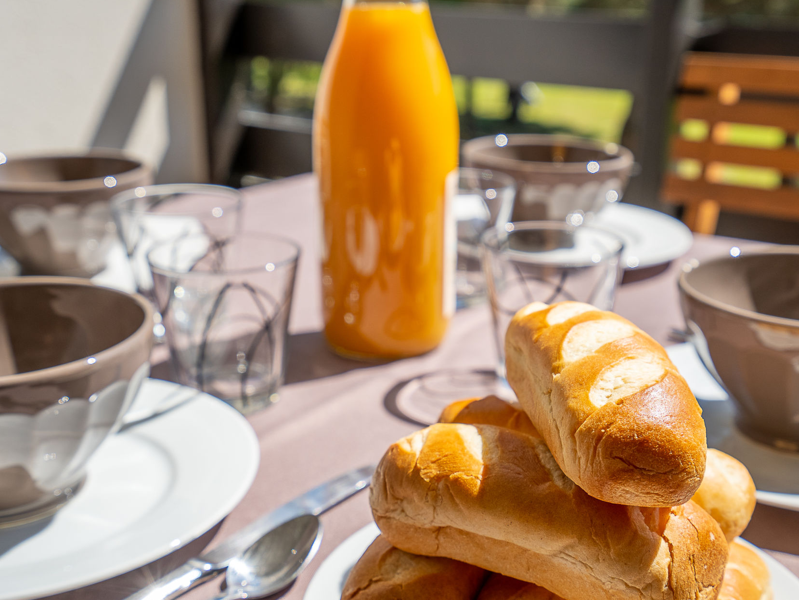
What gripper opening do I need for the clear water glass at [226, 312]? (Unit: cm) Somewhere near 7.2 centimeters.
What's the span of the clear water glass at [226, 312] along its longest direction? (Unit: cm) Around 10.2 centimeters long.
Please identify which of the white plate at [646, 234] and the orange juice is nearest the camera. Looks like the orange juice.
